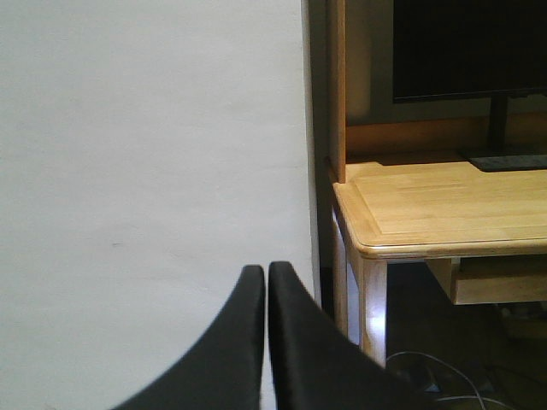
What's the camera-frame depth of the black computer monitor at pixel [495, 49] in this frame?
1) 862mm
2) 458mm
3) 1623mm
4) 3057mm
1
